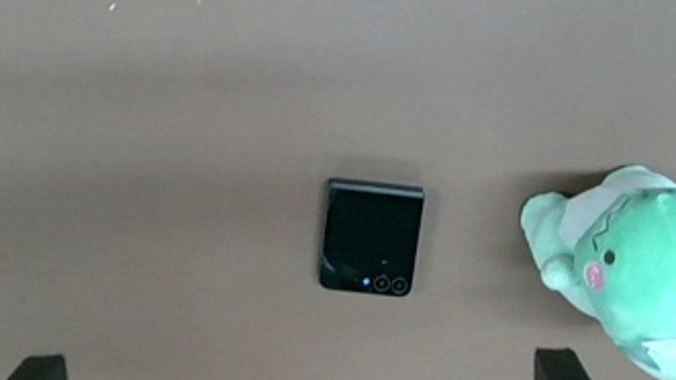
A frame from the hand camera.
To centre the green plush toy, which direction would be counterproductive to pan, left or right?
Left.

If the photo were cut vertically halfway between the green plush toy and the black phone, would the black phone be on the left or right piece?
Left.

